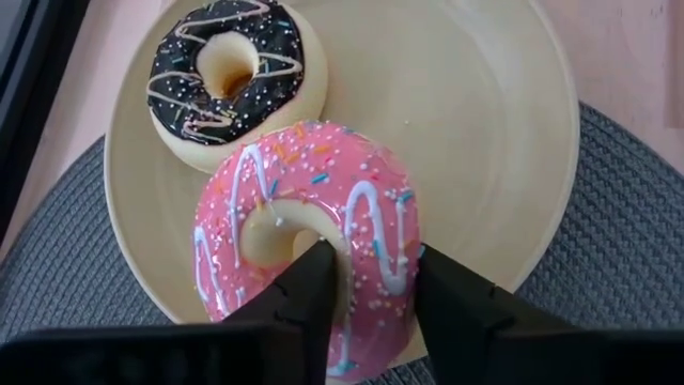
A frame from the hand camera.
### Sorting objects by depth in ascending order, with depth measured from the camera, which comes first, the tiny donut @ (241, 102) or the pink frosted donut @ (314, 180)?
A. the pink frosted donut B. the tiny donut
A

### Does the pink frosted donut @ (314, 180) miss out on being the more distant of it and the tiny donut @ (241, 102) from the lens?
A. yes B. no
A

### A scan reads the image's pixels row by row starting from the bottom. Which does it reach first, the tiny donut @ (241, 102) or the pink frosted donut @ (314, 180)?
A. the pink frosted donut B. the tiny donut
A

